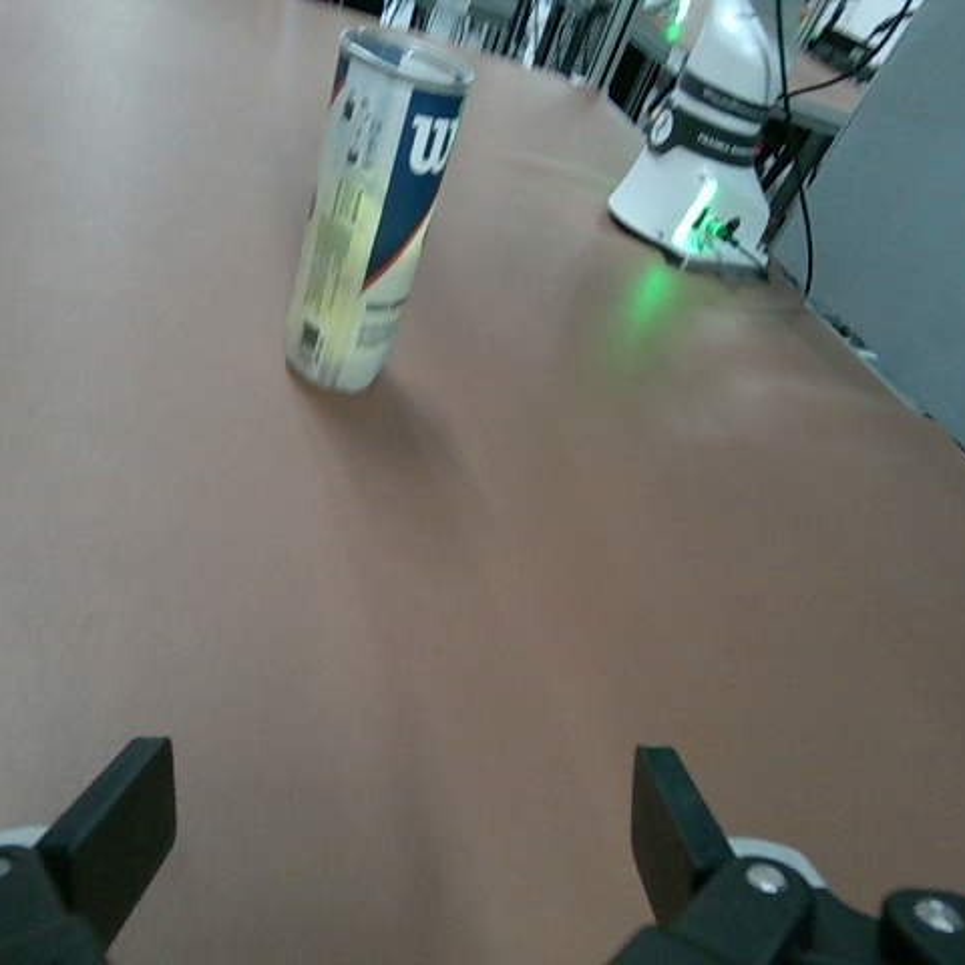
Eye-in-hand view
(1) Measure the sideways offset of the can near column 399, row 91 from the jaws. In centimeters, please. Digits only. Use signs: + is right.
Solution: -2
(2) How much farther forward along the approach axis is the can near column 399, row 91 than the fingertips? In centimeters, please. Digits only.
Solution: 27
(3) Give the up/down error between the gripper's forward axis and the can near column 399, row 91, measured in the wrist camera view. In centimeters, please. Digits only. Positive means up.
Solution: 25
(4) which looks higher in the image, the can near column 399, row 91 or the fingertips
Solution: the can near column 399, row 91
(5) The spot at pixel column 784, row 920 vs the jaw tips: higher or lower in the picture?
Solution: lower
